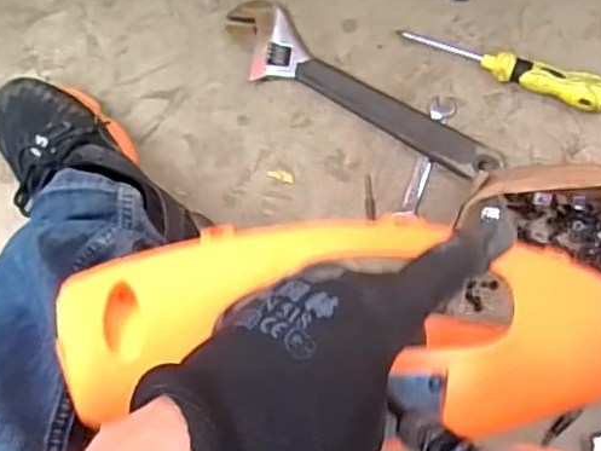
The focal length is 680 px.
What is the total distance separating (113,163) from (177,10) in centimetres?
19.2

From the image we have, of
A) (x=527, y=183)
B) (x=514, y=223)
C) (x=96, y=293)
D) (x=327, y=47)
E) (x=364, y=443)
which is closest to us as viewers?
(x=364, y=443)

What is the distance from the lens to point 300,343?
0.229m

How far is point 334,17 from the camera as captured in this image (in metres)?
0.660

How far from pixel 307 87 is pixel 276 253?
369 millimetres

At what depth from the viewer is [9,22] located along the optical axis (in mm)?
721

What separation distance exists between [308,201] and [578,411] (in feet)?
0.988

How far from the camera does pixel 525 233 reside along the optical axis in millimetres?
586

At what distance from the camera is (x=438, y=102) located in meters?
0.626

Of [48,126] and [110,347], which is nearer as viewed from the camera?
[110,347]

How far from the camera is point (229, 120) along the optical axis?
670 millimetres

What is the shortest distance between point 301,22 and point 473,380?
1.441 feet

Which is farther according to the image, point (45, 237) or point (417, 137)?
point (417, 137)

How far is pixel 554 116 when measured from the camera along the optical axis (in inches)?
23.71

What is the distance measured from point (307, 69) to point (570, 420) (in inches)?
15.31

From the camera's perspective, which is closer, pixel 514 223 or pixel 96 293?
pixel 96 293

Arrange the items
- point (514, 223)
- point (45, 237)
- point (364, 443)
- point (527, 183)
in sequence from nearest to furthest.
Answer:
point (364, 443) → point (45, 237) → point (527, 183) → point (514, 223)

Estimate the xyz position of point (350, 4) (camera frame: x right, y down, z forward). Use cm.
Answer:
(4.8, -21.2, 65.8)

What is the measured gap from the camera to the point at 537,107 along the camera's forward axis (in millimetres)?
606

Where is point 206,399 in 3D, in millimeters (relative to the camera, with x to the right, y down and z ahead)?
(-28, 52, 208)

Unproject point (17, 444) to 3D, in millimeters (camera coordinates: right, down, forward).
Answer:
(-133, 104, 337)

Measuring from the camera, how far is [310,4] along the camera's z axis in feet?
2.191

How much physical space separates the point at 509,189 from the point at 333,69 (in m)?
0.217
